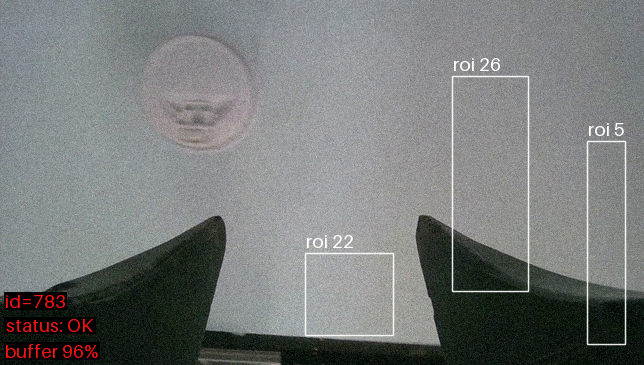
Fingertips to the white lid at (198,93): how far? The gap between the jaw tips and the white lid at (198,93) is about 15.1 centimetres.
